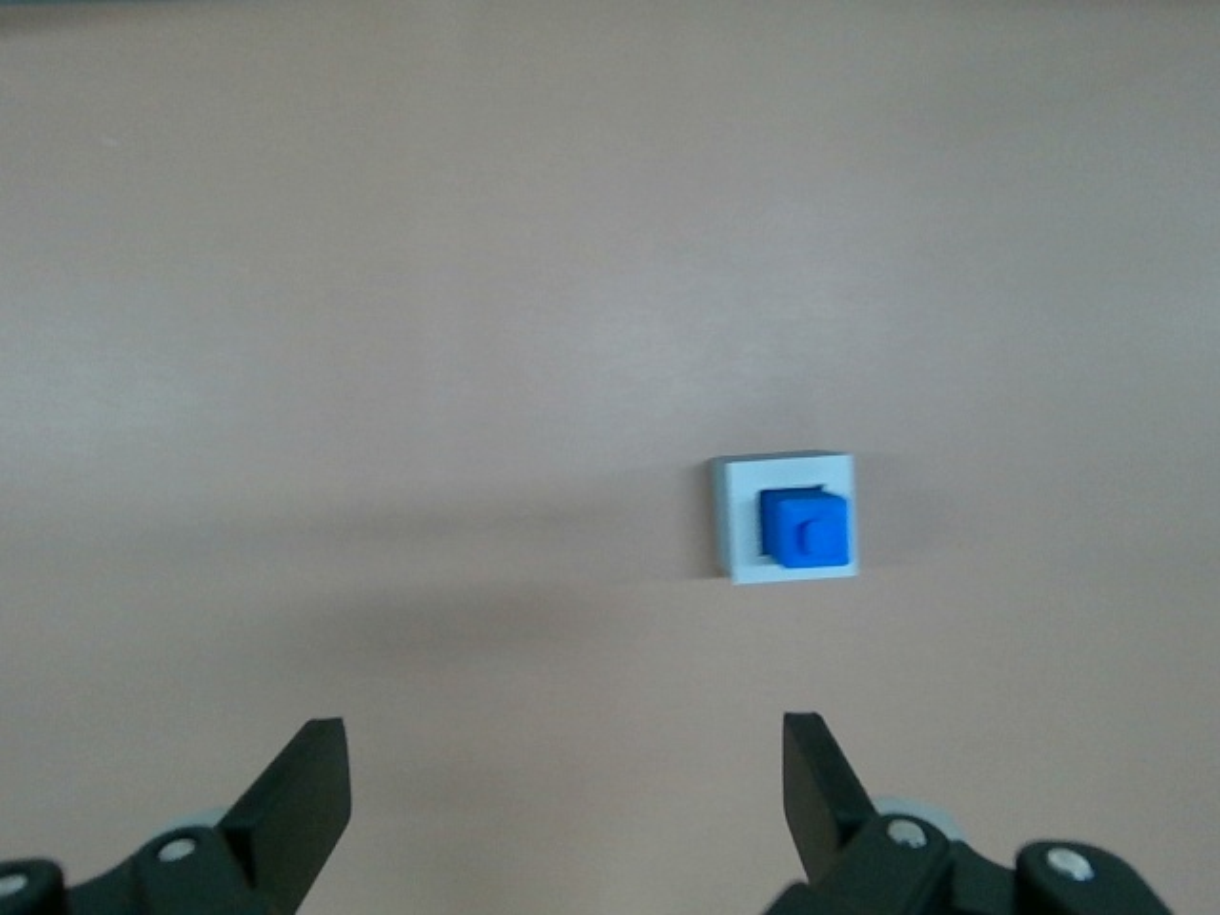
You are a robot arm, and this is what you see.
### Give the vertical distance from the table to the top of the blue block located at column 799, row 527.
5.7 inches

